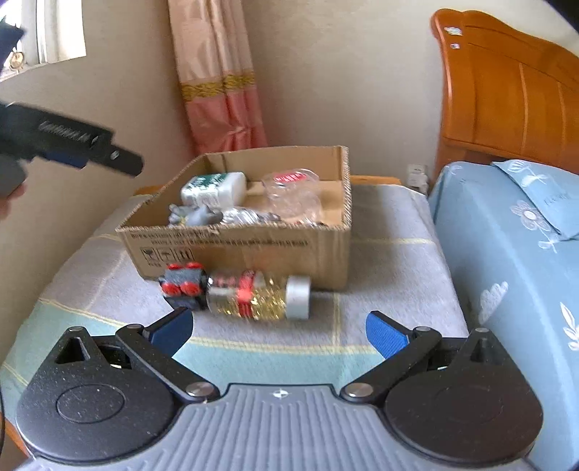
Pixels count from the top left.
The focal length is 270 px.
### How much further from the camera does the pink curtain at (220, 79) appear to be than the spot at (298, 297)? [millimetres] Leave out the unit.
436

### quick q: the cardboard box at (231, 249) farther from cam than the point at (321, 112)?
No.

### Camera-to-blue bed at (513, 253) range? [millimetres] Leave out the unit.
426

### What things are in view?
There is an open cardboard box holding a white container and a clear plastic one, a red and silver cylinder, a bed with a wooden headboard, a pink curtain, and a dark grey device at the upper left.

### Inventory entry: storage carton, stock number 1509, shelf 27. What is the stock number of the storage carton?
Stock number 1509

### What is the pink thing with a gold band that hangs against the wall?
A curtain

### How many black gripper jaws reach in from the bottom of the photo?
There are two black gripper jaws.

